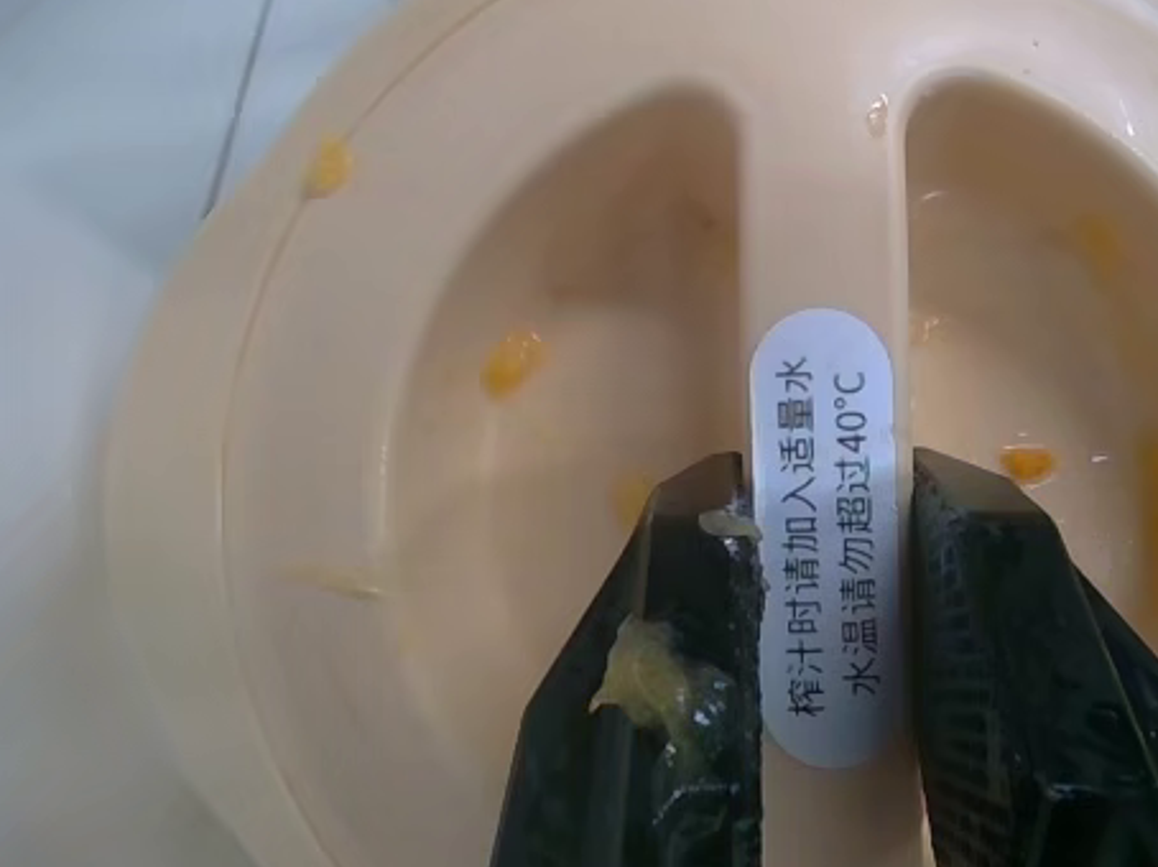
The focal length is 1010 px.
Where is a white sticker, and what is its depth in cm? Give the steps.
Position in the image: (827, 531)
Endpoints: (817, 309), (838, 767)
Apparent span = sqrt((838 - 817)^2 + (767 - 309)^2) = 458 px
True span ≈ 4.1 cm
Depth = focal length * true span / apparent span = 1010 * 4.1 / 458 = 9.0 cm
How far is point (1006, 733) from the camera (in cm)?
6.4
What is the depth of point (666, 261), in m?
0.114
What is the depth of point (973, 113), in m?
0.105
